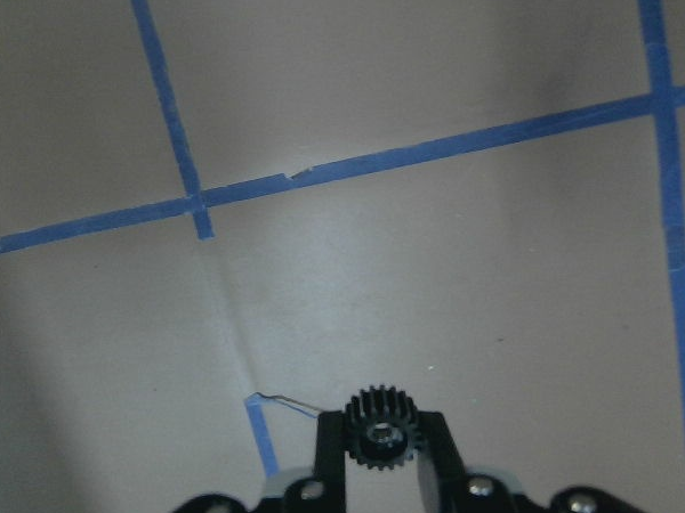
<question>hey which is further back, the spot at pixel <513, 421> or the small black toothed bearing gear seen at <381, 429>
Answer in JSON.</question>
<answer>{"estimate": "spot at pixel <513, 421>"}</answer>
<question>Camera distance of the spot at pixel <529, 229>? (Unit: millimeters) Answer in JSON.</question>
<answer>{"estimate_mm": 278}</answer>
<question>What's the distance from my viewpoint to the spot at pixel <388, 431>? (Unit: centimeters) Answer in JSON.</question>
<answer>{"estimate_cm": 14.2}</answer>
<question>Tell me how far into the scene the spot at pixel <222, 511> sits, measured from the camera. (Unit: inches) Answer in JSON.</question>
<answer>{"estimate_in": 4.1}</answer>
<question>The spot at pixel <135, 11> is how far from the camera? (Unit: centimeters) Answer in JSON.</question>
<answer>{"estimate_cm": 28.2}</answer>
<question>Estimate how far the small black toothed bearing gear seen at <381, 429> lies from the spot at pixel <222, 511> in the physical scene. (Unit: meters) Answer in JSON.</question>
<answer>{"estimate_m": 0.052}</answer>
